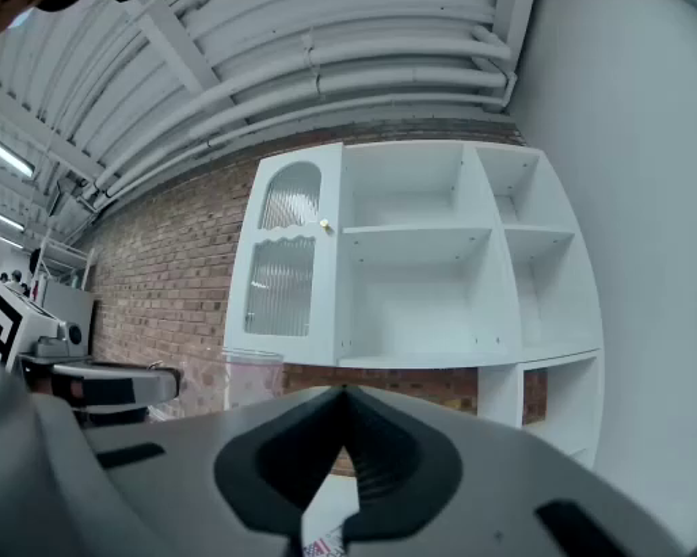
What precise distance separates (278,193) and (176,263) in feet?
3.263

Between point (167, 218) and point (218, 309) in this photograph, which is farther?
point (167, 218)

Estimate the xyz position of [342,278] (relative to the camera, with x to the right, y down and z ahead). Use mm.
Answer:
(-16, 0, 530)

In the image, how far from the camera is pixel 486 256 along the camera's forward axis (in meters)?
0.499

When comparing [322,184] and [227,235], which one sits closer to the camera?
[322,184]

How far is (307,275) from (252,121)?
1.530m

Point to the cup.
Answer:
(252, 374)

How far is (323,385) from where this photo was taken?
2.322 feet

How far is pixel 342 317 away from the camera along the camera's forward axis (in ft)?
1.686

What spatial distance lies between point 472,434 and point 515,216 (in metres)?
0.957

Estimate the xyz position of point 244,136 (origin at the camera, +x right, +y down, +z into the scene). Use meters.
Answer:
(-0.803, -1.123, 1.319)

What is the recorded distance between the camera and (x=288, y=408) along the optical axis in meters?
0.078

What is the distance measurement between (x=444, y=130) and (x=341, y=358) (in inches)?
52.28

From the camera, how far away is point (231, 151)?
1.319 m

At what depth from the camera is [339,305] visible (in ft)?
1.609

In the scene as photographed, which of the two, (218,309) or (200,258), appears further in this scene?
(200,258)

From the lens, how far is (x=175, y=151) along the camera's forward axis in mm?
1205

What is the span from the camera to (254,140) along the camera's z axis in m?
1.284
